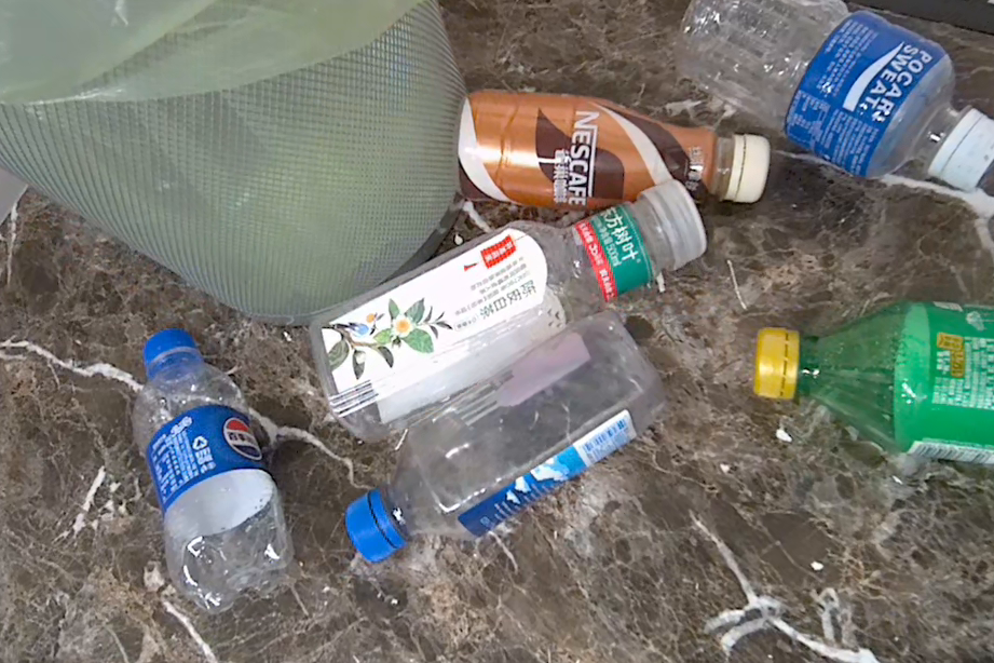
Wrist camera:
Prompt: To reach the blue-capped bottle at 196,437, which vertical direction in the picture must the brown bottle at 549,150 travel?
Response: Down.

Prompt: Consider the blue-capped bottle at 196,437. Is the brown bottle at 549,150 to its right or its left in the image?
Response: Right.

